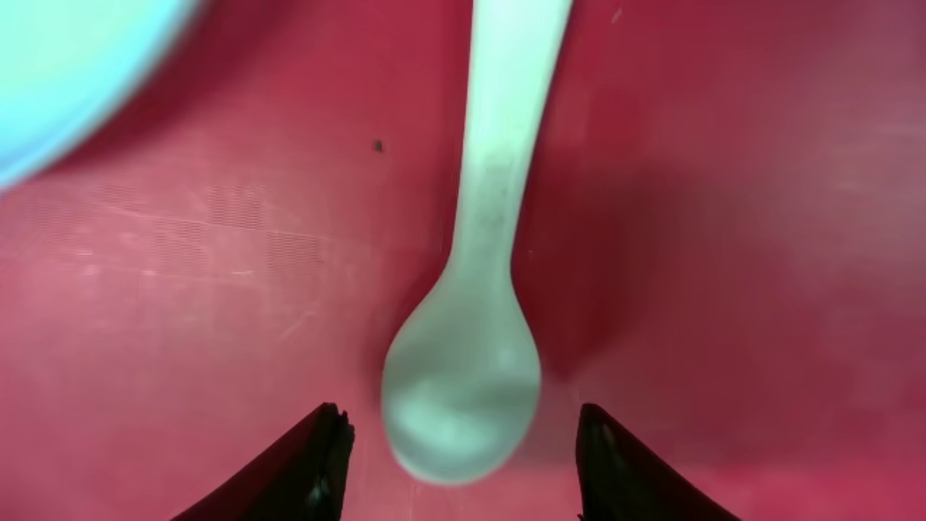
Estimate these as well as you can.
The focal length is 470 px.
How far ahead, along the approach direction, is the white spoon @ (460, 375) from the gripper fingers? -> 0.4 in
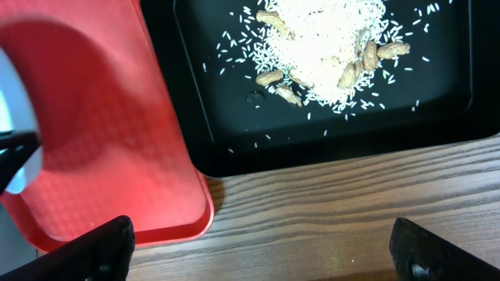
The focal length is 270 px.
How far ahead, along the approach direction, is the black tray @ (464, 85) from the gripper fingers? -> 6.1 in
